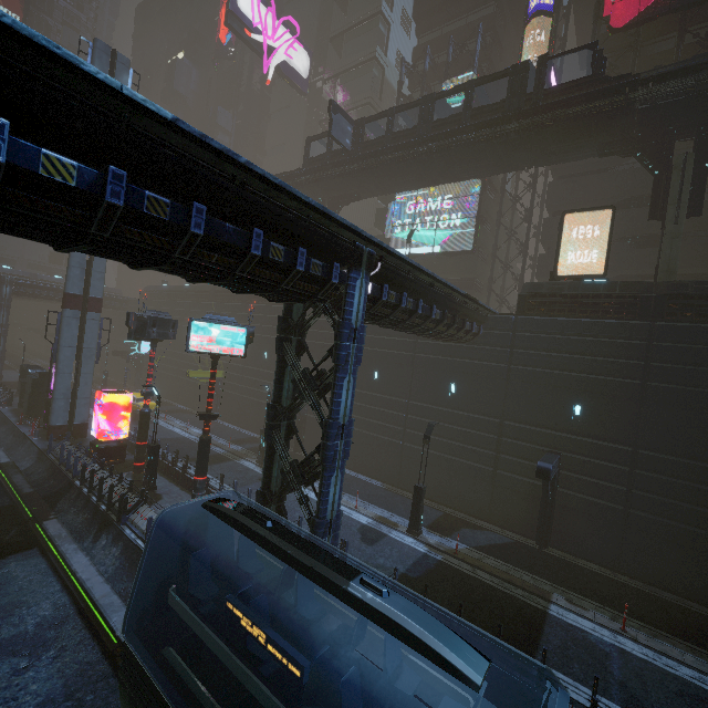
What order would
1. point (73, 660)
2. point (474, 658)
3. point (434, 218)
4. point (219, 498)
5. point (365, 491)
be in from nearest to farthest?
point (474, 658) < point (219, 498) < point (73, 660) < point (365, 491) < point (434, 218)

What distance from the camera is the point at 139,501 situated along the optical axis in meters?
16.2

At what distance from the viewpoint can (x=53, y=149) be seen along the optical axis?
5.18m

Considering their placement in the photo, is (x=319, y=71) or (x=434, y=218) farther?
(x=319, y=71)

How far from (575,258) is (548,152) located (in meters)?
8.78

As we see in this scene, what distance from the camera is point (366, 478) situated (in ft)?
81.6

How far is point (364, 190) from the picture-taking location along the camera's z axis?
105 feet

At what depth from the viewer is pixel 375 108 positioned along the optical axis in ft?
157

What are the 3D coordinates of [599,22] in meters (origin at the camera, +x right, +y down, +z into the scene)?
(20.24, -27.36, 29.23)

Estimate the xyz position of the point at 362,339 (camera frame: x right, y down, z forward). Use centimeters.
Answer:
(26, -47, 1117)

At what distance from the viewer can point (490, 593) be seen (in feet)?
46.0

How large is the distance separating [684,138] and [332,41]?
5126 centimetres

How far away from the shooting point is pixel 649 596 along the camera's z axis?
49.8 feet

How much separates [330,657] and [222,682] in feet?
10.00

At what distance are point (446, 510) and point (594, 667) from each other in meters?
10.4

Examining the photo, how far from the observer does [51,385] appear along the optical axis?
26.8 meters

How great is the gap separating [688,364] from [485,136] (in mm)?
17260

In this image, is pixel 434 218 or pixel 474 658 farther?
pixel 434 218

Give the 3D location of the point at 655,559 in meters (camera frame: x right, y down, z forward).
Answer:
(13.68, 9.31, 16.06)

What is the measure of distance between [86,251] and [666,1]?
38.5 meters

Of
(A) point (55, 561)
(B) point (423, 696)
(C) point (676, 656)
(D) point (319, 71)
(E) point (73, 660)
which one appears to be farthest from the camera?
(D) point (319, 71)

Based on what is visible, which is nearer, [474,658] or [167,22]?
[474,658]

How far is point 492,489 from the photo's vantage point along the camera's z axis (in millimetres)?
20516
